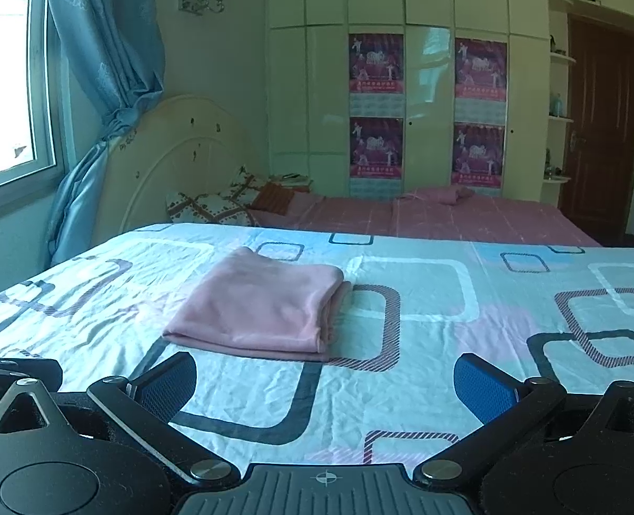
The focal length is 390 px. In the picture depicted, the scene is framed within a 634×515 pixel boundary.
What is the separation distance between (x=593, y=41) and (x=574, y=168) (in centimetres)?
122.4

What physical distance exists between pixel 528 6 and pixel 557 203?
1.67 m

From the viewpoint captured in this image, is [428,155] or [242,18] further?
[428,155]

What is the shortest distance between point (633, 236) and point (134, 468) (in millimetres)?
4264

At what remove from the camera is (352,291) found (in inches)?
27.74

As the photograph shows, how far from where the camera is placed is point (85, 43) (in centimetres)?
93.2

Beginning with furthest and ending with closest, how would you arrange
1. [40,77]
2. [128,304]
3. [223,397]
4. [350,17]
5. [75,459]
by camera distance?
[350,17], [40,77], [128,304], [223,397], [75,459]

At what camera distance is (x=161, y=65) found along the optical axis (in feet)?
3.98

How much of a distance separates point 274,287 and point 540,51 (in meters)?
2.80

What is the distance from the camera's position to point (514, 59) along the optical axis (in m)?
2.31

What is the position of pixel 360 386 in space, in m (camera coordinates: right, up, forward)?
(0.054, -0.160, 0.468)

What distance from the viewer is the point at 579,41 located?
2.48m

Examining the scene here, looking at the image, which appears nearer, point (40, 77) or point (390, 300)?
point (390, 300)

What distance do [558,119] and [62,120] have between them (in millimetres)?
3198

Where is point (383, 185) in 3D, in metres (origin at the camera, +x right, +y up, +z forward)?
(0.490, 0.535, 2.853)

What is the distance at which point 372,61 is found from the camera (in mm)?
2535

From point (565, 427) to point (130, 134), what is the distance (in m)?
1.48

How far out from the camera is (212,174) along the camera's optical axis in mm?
1955

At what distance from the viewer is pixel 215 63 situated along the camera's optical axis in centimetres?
192.9

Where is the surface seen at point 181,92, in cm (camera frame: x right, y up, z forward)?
(-63.3, 77.1, 165.4)

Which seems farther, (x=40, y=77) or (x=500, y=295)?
(x=40, y=77)

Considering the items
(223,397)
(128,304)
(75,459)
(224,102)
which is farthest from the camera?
(224,102)

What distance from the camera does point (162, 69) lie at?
1220 mm
